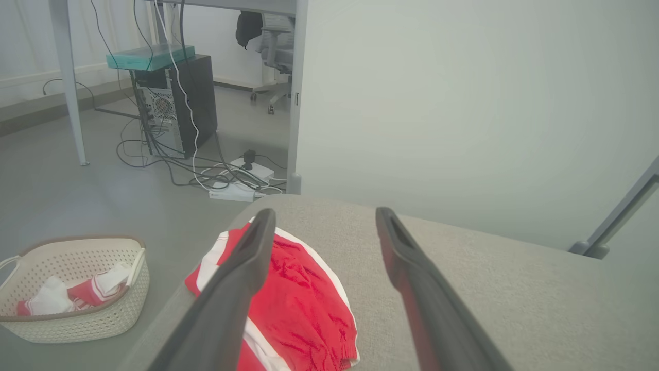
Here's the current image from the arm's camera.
<question>How long would a straight line from the spot at pixel [336, 50] to the spot at pixel [86, 172] be?
A) 62.9 centimetres
B) 136.3 centimetres
C) 295.3 centimetres
D) 639.7 centimetres</question>
<answer>B</answer>
<question>In this photo, does the spot at pixel [302, 306] lie less than 16 centimetres from the point the shot was taken from?
A) No
B) Yes</question>
<answer>A</answer>
<question>Tell me how far into the scene the spot at pixel [535, 281] sits, measured from the camera.
A) 63.5 centimetres
B) 40.6 centimetres
C) 99.6 centimetres
D) 25.9 centimetres</question>
<answer>B</answer>
<question>How far back from the lens is the spot at pixel [552, 284]?
A) 6.1 centimetres
B) 21.5 centimetres
C) 40.6 centimetres
D) 11.4 centimetres</question>
<answer>C</answer>
<question>What's the distance from my viewpoint to the spot at pixel [571, 103]?
A) 139.9 centimetres
B) 59.1 centimetres
C) 215.2 centimetres
D) 91.0 centimetres</question>
<answer>B</answer>
